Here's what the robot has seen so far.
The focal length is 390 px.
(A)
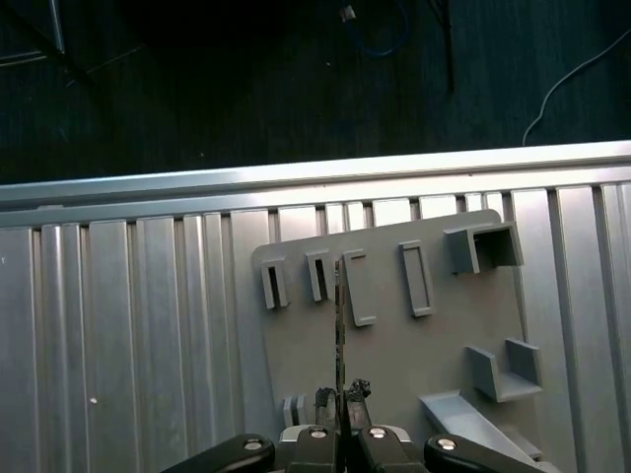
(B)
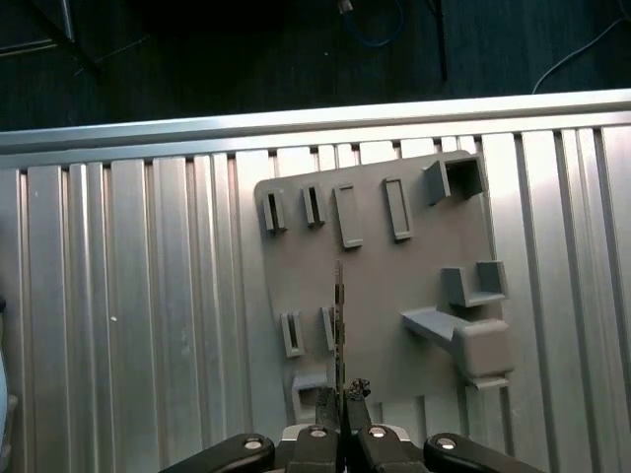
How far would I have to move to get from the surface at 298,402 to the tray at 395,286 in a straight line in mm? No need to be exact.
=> Estimated: 131 mm.
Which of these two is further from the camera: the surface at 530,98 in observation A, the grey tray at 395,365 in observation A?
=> The farther one is the surface at 530,98 in observation A.
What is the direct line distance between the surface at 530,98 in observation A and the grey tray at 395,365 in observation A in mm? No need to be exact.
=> It's about 1189 mm.
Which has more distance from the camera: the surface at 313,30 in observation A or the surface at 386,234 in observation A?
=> Probably the surface at 313,30 in observation A.
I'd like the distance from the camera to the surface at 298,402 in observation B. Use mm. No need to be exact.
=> It's about 316 mm away.
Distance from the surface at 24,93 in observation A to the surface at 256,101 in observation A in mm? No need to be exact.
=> 703 mm
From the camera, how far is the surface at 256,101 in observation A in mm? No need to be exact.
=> About 1168 mm.
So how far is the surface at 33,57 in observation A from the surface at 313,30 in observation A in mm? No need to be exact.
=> Looks like 848 mm.
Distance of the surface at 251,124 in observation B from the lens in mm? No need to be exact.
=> Around 367 mm.
